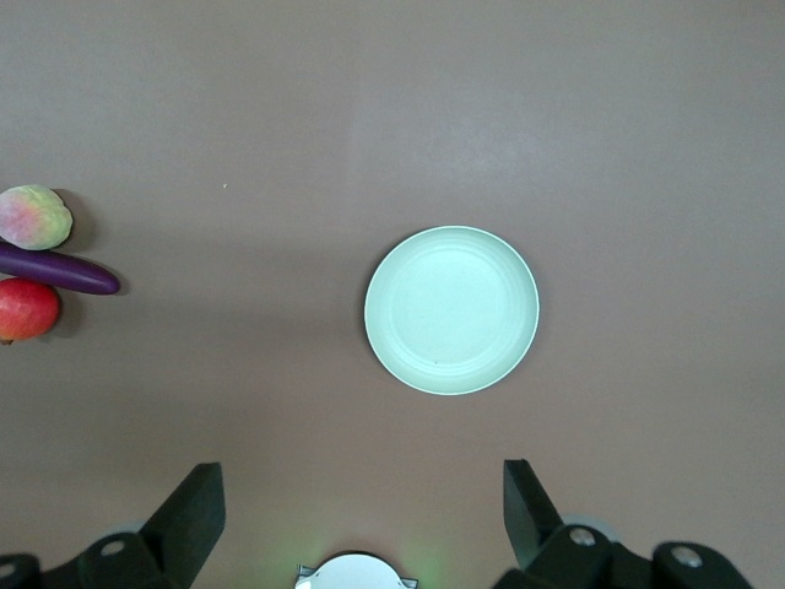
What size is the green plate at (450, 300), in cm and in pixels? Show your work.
True size ≈ 22.7 cm
Opposite edges: (390, 371), (512, 249)
Size in pixels = √((512 - 390)² + (371 - 249)²) = 173 px
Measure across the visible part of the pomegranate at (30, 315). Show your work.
True size ≈ 7.2 cm
Opposite edges: (30, 280), (30, 338)
Size in pixels = 338 - 280 = 58 px
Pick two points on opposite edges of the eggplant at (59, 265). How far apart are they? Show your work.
True size ≈ 4.2 cm
Opposite edges: (55, 286), (62, 254)
Size in pixels = √((62 - 55)² + (286 - 254)²) = 33 px
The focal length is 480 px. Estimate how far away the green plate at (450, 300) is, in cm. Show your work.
Depth = focal length × true size / size in pixels = 480 × 22.7 / 173 = 63.0 cm
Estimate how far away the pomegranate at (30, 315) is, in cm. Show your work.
Depth = focal length × true size / size in pixels = 480 × 7.2 / 58 = 59.6 cm
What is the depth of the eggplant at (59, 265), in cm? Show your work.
Depth = focal length × true size / size in pixels = 480 × 4.2 / 33 = 61.1 cm
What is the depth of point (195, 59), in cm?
56.9
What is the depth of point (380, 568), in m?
0.704
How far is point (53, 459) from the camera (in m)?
0.681
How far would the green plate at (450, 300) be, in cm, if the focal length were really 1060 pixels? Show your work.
Depth = focal length × true size / size in pixels = 1060 × 22.7 / 173 = 139.1 cm
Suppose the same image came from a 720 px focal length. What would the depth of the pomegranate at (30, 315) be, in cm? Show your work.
Depth = focal length × true size / size in pixels = 720 × 7.2 / 58 = 89.4 cm
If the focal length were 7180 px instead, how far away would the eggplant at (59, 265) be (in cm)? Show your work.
Depth = focal length × true size / size in pixels = 7180 × 4.2 / 33 = 913.8 cm
